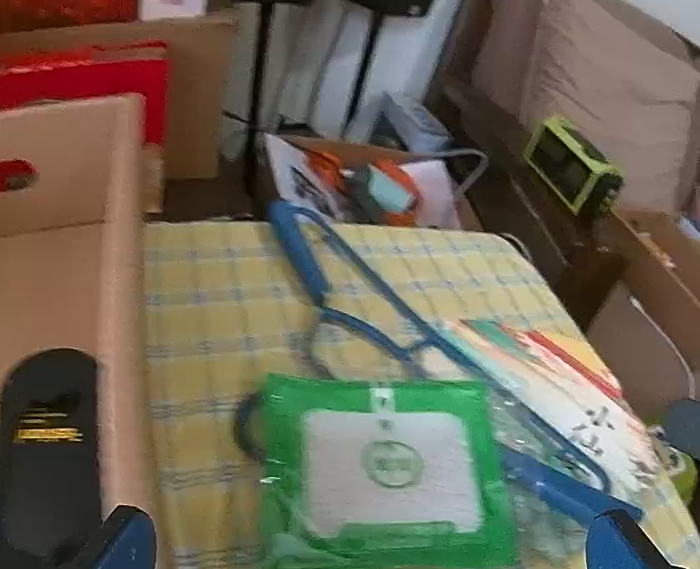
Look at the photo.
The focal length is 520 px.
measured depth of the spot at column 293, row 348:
34.0 centimeters
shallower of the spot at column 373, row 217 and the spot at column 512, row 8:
the spot at column 373, row 217
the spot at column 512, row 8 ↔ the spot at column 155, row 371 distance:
104.8 centimeters
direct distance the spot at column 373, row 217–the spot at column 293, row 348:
47.3 centimeters
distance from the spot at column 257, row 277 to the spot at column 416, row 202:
51.9 centimeters
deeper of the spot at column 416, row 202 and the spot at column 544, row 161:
the spot at column 416, row 202
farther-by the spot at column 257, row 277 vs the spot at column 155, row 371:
8.8 centimeters
